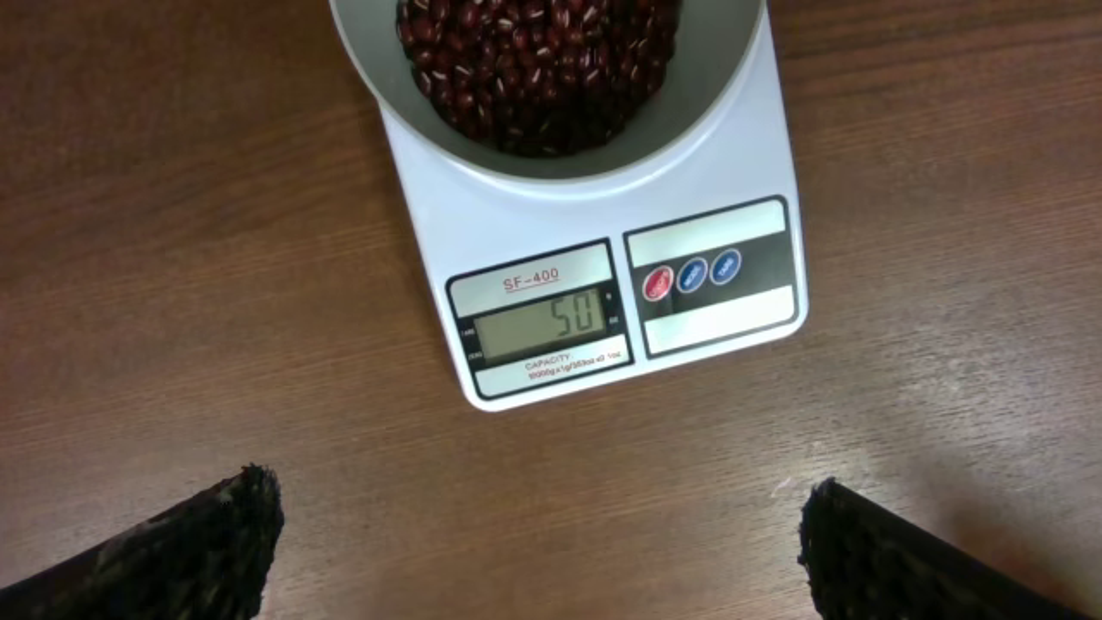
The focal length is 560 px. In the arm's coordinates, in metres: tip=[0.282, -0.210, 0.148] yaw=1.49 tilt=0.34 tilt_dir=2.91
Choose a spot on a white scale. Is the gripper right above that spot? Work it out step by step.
White scale: pixel (610, 281)
Spot straight below the gripper: (531, 351)
Gap right in the picture ≈ 0.032 m
Gap up in the picture ≈ 0.030 m
Picture right, in the arm's axes = (cos(yaw), sin(yaw)) = (cos(1.49), sin(1.49)) = (0.081, 0.997)
Picture up, in the arm's axes = (-sin(yaw), cos(yaw)) = (-0.997, 0.081)
Move = gap right × picture right + gap up × picture up = 0.032 × (0.081, 0.997) + 0.030 × (-0.997, 0.081) = (-0.027, 0.034) m
New position = tip + move = (0.282, -0.210) + (-0.027, 0.034) = (0.255, -0.176) m
Length of the move = √((-0.027)² + 0.034²) = 0.043 m
Lined up (within 0.02 m)? 0.043 ≥ 0.02, so no
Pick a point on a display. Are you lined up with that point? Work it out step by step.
Display: pixel (560, 319)
Spot straight below the gripper: (531, 351)
Gap right in the picture ≈ 0.012 m
Gap up in the picture ≈ 0.014 m
Picture right, in the arm's axes = (cos(yaw), sin(yaw)) = (cos(1.49), sin(1.49)) = (0.081, 0.997)
Picture up, in the arm's axes = (-sin(yaw), cos(yaw)) = (-0.997, 0.081)
Move = gap right × picture right + gap up × picture up = 0.012 × (0.081, 0.997) + 0.014 × (-0.997, 0.081) = (-0.013, 0.013) m
New position = tip + move = (0.282, -0.210) + (-0.013, 0.013) = (0.269, -0.197) m
Length of the move = √((-0.013)² + 0.013²) = 0.018 m
Lined up (within 0.02 m)? 0.018 < 0.02, so yes
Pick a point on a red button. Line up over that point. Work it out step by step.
Red button: pixel (660, 281)
Spot straight below the gripper: (531, 351)
Gap right in the picture ≈ 0.053 m
Gap up in the picture ≈ 0.029 m
Picture right, in the arm's axes = (cos(yaw), sin(yaw)) = (cos(1.49), sin(1.49)) = (0.081, 0.997)
Picture up, in the arm's axes = (-sin(yaw), cos(yaw)) = (-0.997, 0.081)
Move = gap right × picture right + gap up × picture up = 0.053 × (0.081, 0.997) + 0.029 × (-0.997, 0.081) = (-0.025, 0.055) m
New position = tip + move = (0.282, -0.210) + (-0.025, 0.055) = (0.257, -0.155) m
Length of the move = √((-0.025)² + 0.055²) = 0.060 m
Lined up before the move (within 0.02 m)? 0.060 ≥ 0.02, so no
